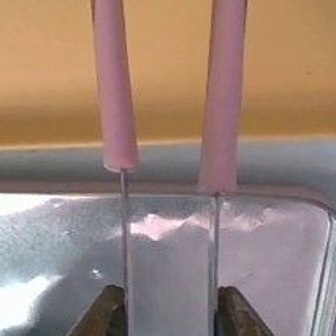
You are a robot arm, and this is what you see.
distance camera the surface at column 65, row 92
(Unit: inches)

Approximately 8.9 in

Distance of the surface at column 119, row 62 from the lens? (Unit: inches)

Approximately 5.2 in

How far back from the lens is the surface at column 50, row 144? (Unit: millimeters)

Approximately 223 mm

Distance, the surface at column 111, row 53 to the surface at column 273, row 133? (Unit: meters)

Approximately 0.102 m

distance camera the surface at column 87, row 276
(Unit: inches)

Approximately 10.4 in

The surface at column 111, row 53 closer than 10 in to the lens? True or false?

True

